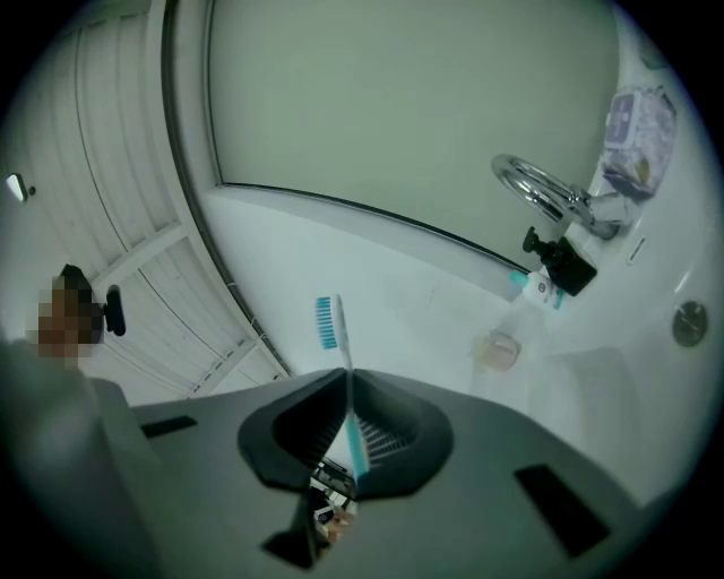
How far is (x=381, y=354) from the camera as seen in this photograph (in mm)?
822

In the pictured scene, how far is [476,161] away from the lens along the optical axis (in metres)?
0.333

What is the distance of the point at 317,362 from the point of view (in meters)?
1.706

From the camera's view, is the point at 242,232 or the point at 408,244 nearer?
the point at 408,244

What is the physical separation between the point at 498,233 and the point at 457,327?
0.309 metres

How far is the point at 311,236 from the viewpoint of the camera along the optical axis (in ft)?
1.896

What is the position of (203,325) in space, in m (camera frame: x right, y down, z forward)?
(-1.806, 0.446, 1.630)

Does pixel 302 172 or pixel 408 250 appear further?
pixel 302 172

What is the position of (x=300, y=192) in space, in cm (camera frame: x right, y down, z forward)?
(-24.6, -43.2, 70.3)

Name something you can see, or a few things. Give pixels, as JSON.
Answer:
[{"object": "toothbrush", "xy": [330, 326]}, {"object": "toothpaste tube", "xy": [533, 288]}, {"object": "cup", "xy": [494, 350]}]

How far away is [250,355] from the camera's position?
94.81 inches

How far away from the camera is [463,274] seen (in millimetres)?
394

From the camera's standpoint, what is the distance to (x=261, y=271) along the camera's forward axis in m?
1.026

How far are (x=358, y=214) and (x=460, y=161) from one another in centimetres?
36.5

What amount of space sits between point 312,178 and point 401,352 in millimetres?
831

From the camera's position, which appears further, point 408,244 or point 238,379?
point 238,379

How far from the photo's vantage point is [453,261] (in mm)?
426

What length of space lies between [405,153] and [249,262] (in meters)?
1.108
